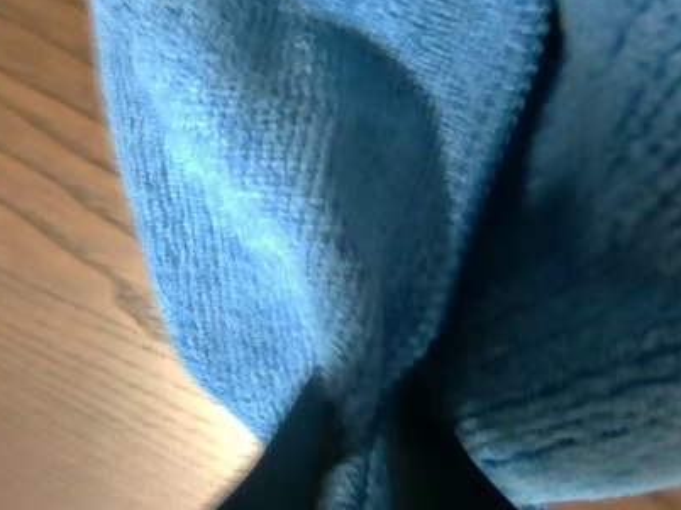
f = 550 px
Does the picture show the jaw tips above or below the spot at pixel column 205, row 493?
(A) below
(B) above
B
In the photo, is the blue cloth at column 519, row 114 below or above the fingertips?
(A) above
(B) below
A
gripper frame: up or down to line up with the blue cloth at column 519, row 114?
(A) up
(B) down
A
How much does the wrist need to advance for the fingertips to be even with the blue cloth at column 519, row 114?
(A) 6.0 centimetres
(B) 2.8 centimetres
B
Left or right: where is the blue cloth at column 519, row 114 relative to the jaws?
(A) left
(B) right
B
